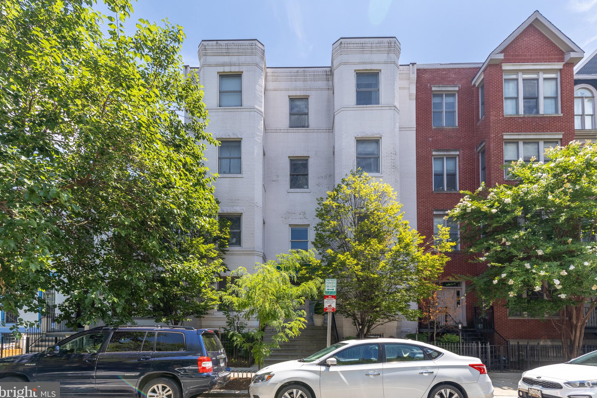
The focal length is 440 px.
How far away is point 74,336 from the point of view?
9.62 metres

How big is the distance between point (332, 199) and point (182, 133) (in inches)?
237

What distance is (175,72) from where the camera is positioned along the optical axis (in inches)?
471

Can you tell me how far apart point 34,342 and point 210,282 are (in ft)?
22.3

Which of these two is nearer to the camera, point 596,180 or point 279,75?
point 596,180

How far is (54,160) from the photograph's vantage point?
30.0 feet

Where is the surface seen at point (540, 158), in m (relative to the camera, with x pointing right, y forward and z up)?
(10.35, 18.73, 1.72)

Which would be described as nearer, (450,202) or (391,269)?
(391,269)

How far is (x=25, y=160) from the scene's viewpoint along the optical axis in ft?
24.6

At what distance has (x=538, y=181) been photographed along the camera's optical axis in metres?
14.1

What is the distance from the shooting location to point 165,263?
11211mm

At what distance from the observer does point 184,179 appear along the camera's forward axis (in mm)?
11358

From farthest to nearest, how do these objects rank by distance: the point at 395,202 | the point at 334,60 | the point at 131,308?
the point at 334,60 → the point at 395,202 → the point at 131,308

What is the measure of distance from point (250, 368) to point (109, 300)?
603 centimetres

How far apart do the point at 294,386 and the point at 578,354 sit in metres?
10.9

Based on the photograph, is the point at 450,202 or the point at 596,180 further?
the point at 450,202

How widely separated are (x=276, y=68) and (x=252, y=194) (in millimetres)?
6550

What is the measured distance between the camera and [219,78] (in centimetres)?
1949

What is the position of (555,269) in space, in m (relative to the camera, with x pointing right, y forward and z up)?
(7.35, 12.56, -2.01)

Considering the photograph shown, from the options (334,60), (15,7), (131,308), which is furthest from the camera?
(334,60)

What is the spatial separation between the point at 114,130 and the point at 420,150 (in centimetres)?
1481

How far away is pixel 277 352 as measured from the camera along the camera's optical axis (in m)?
15.5

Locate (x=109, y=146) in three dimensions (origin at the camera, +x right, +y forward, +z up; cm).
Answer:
(-412, 959, 114)
